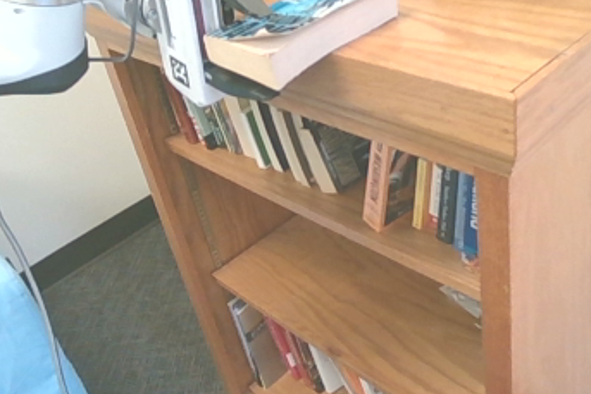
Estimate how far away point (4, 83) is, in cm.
69.4
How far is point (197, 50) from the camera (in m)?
0.694
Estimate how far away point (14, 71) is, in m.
0.702
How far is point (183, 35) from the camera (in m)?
0.691
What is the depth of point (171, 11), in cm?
68.5
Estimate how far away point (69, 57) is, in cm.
73.4
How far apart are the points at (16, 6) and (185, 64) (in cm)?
17.3
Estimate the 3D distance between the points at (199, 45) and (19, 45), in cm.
18.7
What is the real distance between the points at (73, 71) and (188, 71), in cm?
13.3
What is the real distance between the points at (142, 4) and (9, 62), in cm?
15.0
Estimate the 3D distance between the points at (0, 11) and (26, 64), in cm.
5.7
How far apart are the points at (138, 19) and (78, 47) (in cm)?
8.1
